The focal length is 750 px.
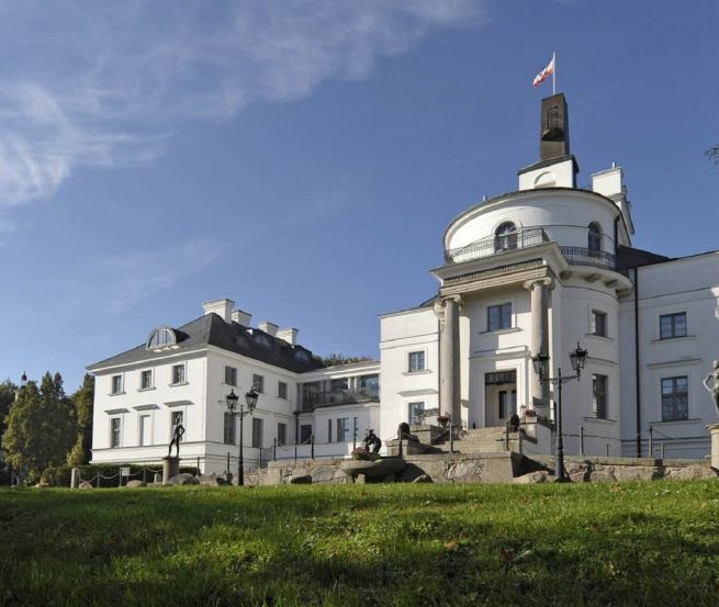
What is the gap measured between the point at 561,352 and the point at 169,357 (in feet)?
81.7

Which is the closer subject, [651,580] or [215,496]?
[651,580]

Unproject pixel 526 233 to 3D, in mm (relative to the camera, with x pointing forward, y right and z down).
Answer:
(34656, 7710, -3246)

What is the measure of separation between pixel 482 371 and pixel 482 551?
27.7 metres

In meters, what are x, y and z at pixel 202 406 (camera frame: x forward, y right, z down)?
(44.06, -9.22, 6.06)

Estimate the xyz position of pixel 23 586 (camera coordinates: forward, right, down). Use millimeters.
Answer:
(6367, -2852, 2404)

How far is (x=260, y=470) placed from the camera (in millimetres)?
25047

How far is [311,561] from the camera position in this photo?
22.5 ft

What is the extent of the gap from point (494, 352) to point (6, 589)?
1144 inches

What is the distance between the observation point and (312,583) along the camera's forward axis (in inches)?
243

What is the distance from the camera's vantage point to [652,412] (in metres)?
33.4

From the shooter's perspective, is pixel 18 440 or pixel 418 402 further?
pixel 18 440

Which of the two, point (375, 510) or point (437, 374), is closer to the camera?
point (375, 510)

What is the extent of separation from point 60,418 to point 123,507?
50.2 metres

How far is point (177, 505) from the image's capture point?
37.5 ft

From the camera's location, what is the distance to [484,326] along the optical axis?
3466 cm

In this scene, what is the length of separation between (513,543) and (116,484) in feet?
127

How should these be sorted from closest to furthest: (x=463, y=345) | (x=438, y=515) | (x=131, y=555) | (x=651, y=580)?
(x=651, y=580)
(x=131, y=555)
(x=438, y=515)
(x=463, y=345)

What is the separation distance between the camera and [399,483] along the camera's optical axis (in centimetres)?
1822

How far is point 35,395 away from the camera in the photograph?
2293 inches

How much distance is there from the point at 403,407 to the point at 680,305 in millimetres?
14271

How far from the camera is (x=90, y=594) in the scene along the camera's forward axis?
613 centimetres

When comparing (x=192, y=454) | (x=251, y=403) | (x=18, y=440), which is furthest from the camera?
(x=18, y=440)
